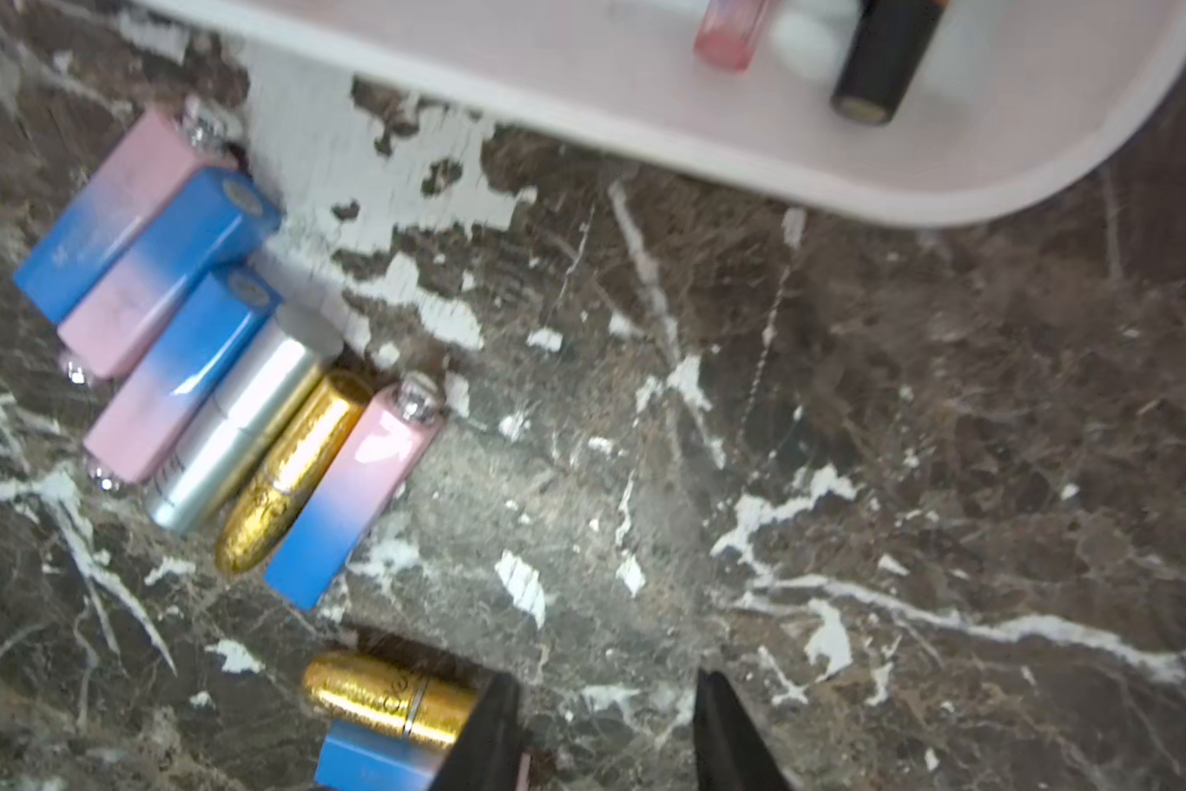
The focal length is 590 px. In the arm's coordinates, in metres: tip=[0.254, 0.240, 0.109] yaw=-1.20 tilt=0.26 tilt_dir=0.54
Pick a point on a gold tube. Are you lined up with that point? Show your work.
Gold tube: at (287, 477)
Going straight down, the gripper lands at: (620, 418)
Gap right in the picture: about -0.104 m
Gap up in the picture: about -0.014 m
Picture right, in the arm's axes = (cos(yaw), sin(yaw)) = (cos(-1.20), sin(-1.20)) = (0.362, -0.932)
Picture up, in the arm's axes = (-sin(yaw), cos(yaw)) = (0.932, 0.362)
Move = gap right * picture right + gap up * picture up = -0.104 * (0.362, -0.932) + (-0.014) * (0.932, 0.362) = (-0.051, 0.092) m
Target = tip + move = (0.254, 0.240) + (-0.051, 0.092) = (0.203, 0.332) m
Length of the move = sqrt((-0.051)^2 + 0.092^2) = 0.105 m
Lined up (within 0.02 m)? 0.105 >= 0.02, so no
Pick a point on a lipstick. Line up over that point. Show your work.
Lipstick: at (906, 3)
Going straight down, the gripper lands at: (620, 418)
Gap right in the picture: about 0.074 m
Gap up in the picture: about 0.115 m
Picture right, in the arm's axes = (cos(yaw), sin(yaw)) = (cos(-1.20), sin(-1.20)) = (0.362, -0.932)
Picture up, in the arm's axes = (-sin(yaw), cos(yaw)) = (0.932, 0.362)
Move = gap right * picture right + gap up * picture up = 0.074 * (0.362, -0.932) + 0.115 * (0.932, 0.362) = (0.134, -0.027) m
Target = tip + move = (0.254, 0.240) + (0.134, -0.027) = (0.388, 0.213) m
Length of the move = sqrt(0.134^2 + (-0.027)^2) = 0.137 m
Already lined up (within 0.02 m)? 0.137 >= 0.02, so no
